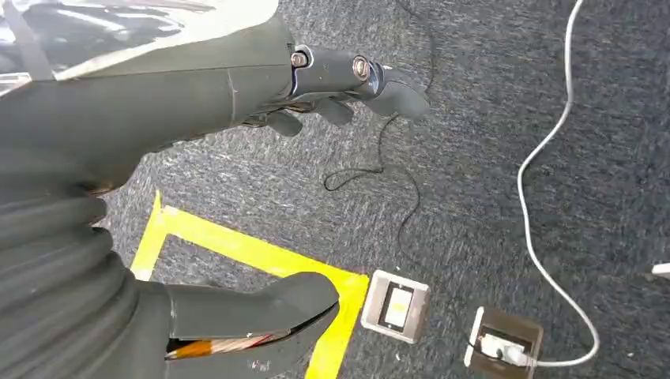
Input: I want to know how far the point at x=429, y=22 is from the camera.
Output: 80.6 cm.
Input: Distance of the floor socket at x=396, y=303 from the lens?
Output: 71.5 cm.
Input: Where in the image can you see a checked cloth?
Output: No checked cloth in view, so I can't say.
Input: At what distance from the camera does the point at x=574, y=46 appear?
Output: 72.5 cm.
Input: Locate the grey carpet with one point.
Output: x=474, y=158
